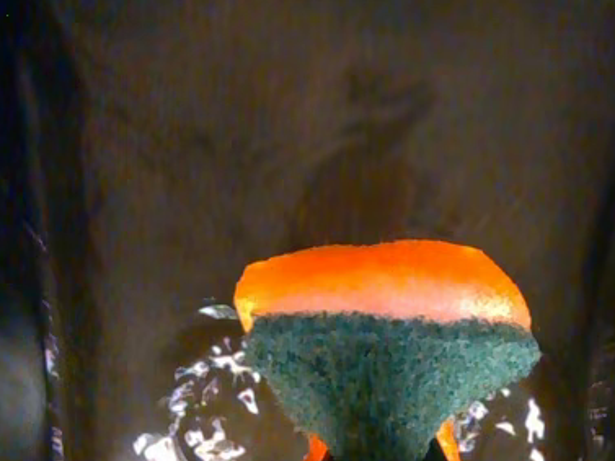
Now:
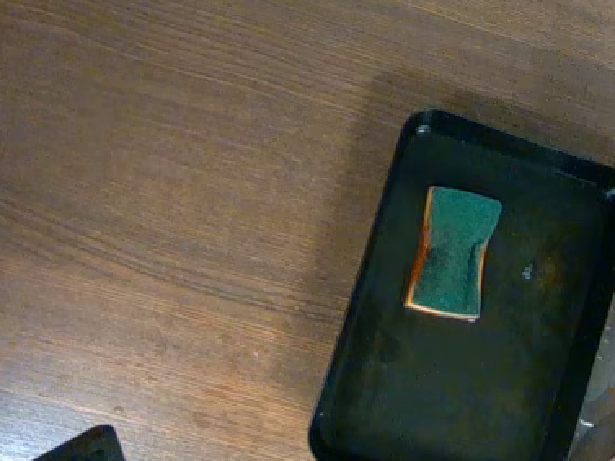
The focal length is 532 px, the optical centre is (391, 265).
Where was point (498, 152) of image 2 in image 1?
out of view
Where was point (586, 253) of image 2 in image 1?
[609, 159]
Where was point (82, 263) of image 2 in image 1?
out of view
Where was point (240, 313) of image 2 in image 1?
out of view
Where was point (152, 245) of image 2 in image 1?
out of view
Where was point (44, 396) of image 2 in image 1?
out of view
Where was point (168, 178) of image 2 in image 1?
out of view
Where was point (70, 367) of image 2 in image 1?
out of view
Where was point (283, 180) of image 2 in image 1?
out of view
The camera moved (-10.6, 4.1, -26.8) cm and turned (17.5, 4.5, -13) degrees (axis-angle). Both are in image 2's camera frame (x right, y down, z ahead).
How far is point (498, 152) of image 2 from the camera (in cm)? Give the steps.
Same point in image 1: out of view, so can't triangulate
Depth ≈ 42.0 cm
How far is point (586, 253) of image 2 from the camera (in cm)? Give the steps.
Same point in image 1: (609, 159)
Lens distortion: small
Corrected for the turn = (609, 159) rotated by (-17.5, -4.5, 13) degrees = (561, 368)
Parallax in y = 368 − 253 = 115 px
Pixels from centre = 368 − 265 = 103 px
Depth = (focal length × move down − pixels from centre × move ahead) / parallax = (532 × 4.1 − 103 × (-26.8)) / 115 = (2181.2 − (-2760.4)) / 115 = 4941.6 / 115 = 43.0 cm
